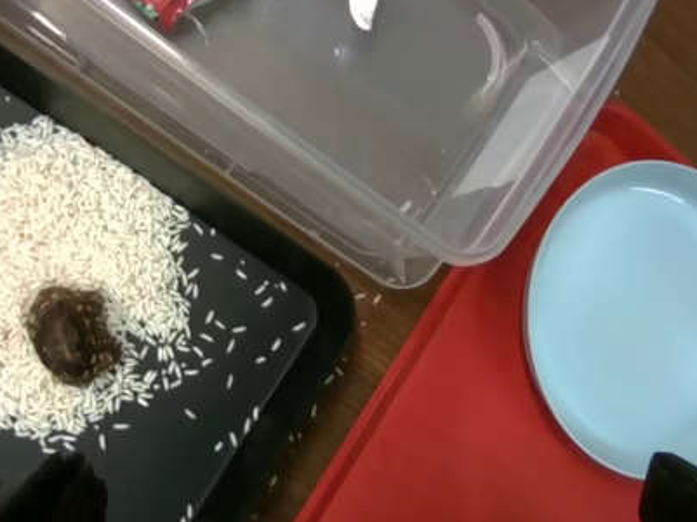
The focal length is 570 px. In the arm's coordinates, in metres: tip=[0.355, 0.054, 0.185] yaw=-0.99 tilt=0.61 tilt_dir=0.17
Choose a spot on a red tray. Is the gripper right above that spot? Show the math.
Red tray: pixel (463, 505)
Where the gripper would land: (267, 385)
Offset right in the picture ≈ 0.108 m
Offset up in the picture ≈ -0.066 m
Picture right, in the arm's axes = (cos(yaw), sin(yaw)) = (cos(-0.99), sin(-0.99)) = (0.549, -0.836)
Picture up, in the arm's axes = (-sin(yaw), cos(yaw)) = (0.836, 0.549)
Move = offset right × picture right + offset up × picture up = 0.108 × (0.549, -0.836) + (-0.066) × (0.836, 0.549) = (0.004, -0.127) m
New position = tip + move = (0.355, 0.054) + (0.004, -0.127) = (0.359, -0.073) m
Length of the move = √(0.004² + (-0.127)²) = 0.127 m
Lined up (within 0.02 m)? 0.127 ≥ 0.02, so no
